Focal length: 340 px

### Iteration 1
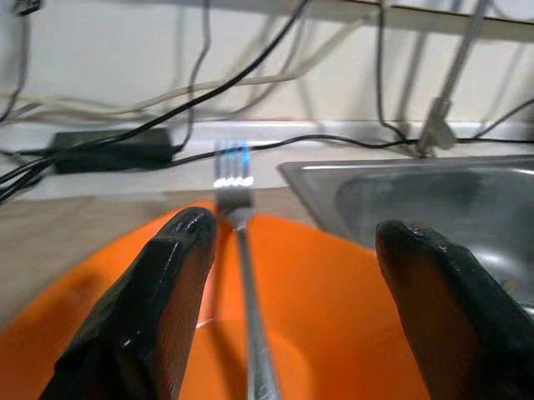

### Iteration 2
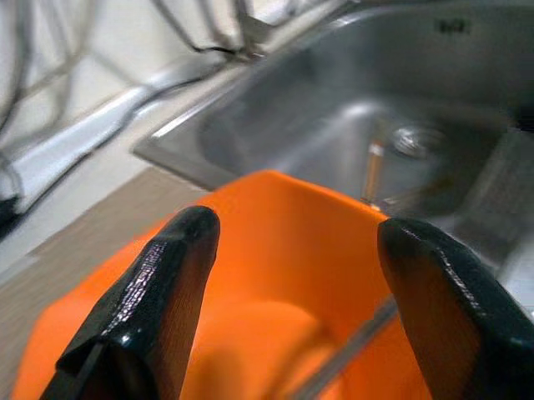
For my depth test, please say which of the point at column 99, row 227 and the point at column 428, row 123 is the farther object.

The point at column 428, row 123

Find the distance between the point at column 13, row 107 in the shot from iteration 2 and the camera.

0.380 meters

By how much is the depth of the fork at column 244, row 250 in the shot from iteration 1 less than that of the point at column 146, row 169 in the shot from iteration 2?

0.173 meters

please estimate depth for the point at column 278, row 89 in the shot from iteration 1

0.491 meters

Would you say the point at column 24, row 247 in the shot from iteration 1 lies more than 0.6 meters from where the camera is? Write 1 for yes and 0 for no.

0

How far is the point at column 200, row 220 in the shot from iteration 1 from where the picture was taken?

0.093 meters

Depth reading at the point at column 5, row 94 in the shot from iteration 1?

0.386 meters

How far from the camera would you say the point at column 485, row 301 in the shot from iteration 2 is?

0.061 meters

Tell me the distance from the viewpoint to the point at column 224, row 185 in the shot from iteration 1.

0.240 meters

